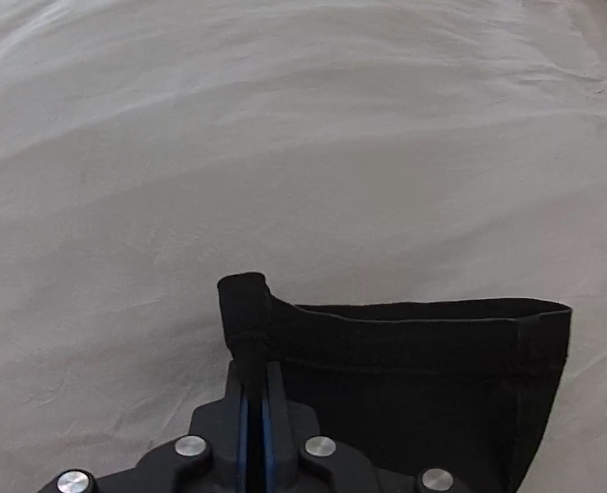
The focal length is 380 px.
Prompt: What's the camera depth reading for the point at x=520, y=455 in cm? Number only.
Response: 12.7

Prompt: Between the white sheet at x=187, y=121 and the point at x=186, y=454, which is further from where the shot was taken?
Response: white sheet at x=187, y=121

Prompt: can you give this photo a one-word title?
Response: fabric

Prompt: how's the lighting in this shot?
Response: it's fairly dim and soft, with the dark areas losing some detail.

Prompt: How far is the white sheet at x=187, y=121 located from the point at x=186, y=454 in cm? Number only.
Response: 15.0

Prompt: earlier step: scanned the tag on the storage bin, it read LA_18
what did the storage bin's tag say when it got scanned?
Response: LA_18

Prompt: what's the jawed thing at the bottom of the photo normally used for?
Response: gripping and holding things

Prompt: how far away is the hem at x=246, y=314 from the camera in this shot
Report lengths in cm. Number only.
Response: 12.2

